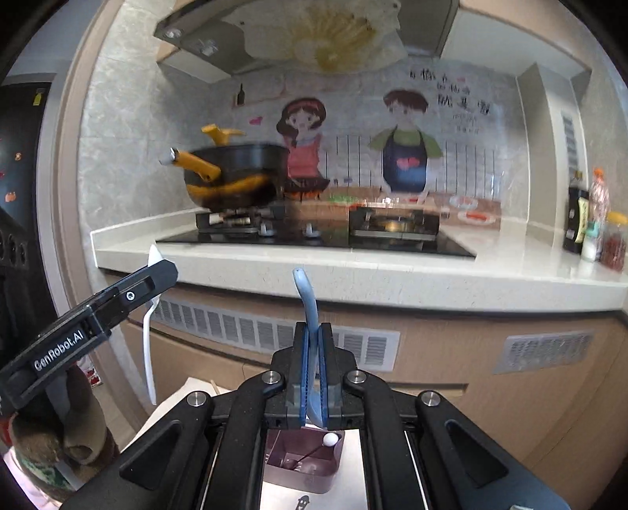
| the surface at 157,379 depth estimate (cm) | 61.3 |
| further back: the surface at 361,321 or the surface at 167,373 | surface at 167,373 |
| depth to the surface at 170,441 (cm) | 4.7 |
